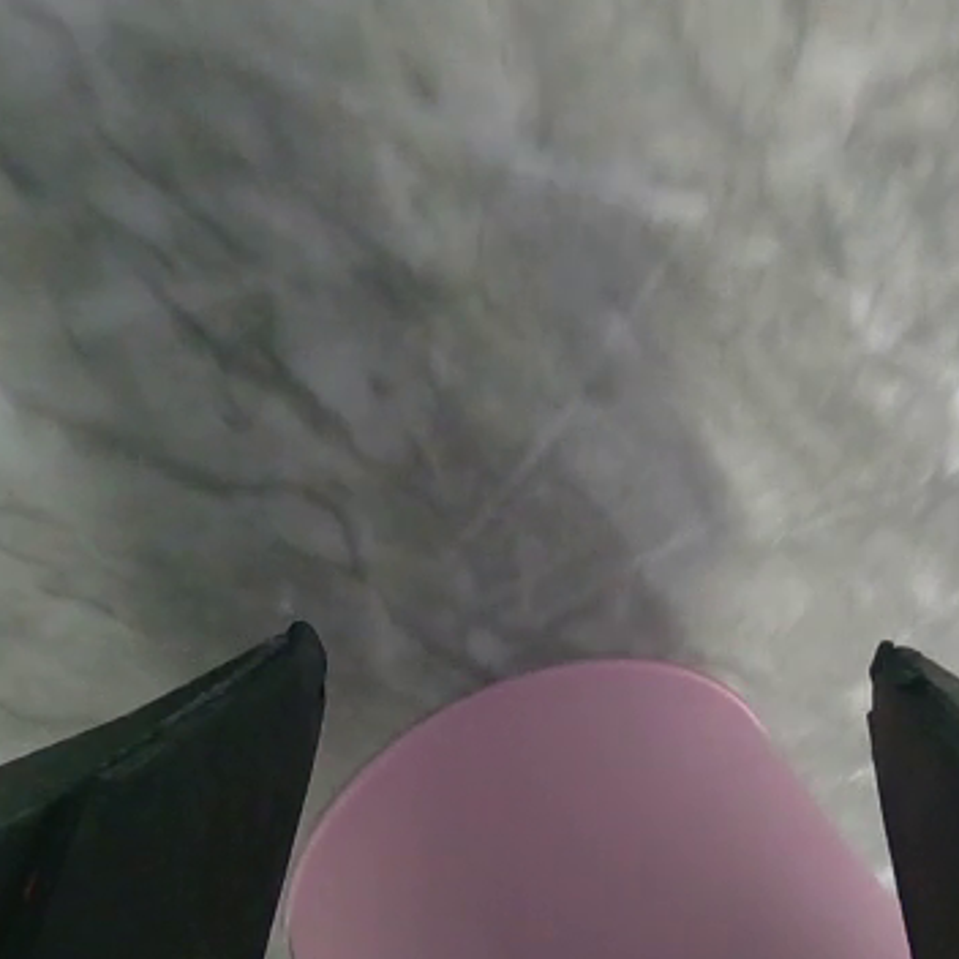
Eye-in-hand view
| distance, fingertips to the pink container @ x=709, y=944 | 44 millimeters |
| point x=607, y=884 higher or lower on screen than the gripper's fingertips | lower |
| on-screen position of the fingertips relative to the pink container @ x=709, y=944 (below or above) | above |
